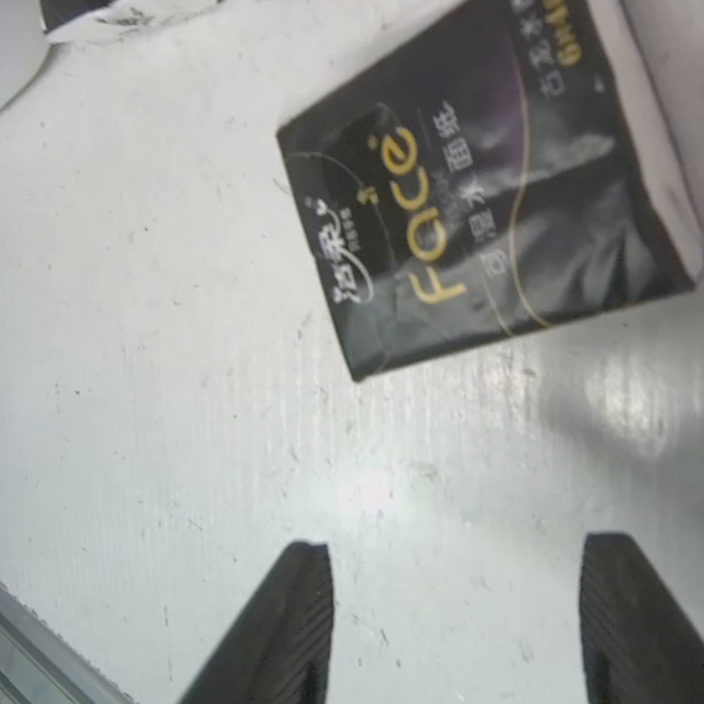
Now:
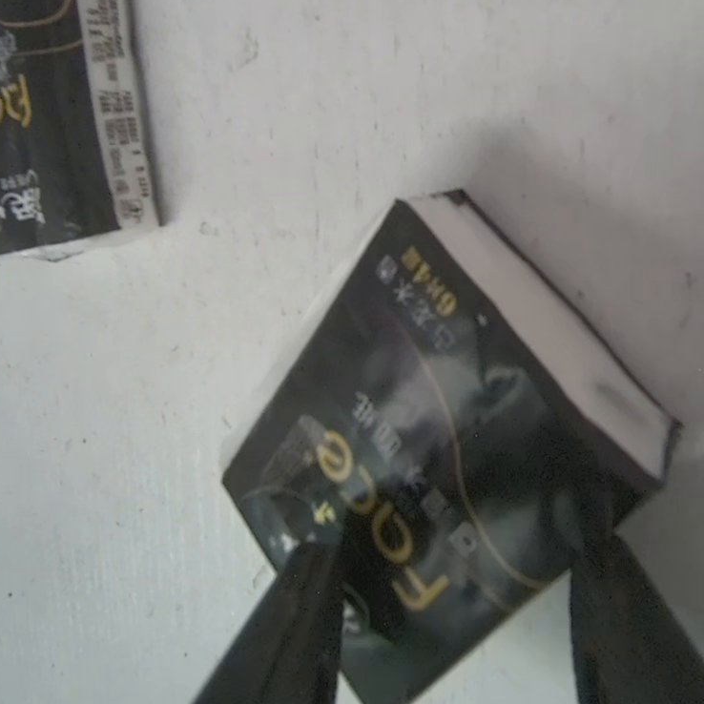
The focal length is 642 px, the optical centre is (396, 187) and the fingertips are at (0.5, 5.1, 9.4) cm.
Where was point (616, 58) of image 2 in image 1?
out of view
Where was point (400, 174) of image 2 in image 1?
out of view
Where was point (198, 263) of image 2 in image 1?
[254, 31]
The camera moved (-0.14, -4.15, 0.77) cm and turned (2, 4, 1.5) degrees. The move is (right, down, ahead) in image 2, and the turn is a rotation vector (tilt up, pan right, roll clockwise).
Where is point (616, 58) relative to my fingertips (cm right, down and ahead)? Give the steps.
In image 1: out of view, so can't triangulate
Depth: about 8.7 cm
Right of the camera: about 3.0 cm
Down from the camera: about -1.6 cm
Offset = (right, down, depth) - fingertips = (3.0, -1.6, 8.7) - (0.5, 5.1, 9.4) = (2.5, -6.7, -0.7) cm
Is that point where the fingertips would close? no
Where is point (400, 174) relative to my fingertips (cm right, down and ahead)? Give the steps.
In image 1: out of view, so can't triangulate
Depth: about 10.6 cm
Right of the camera = (x - centre x) * depth / focal length = (400 - 396) * 10.6 / 642 = 0.1 cm
Down from the camera = (y - centre y) * depth / focal length = (174 - 187) * 10.6 / 642 = -0.2 cm
Offset = (right, down, depth) - fingertips = (0.1, -0.2, 10.6) - (0.5, 5.1, 9.4) = (-0.4, -5.3, 1.2) cm
Is that point where the fingertips would close? no
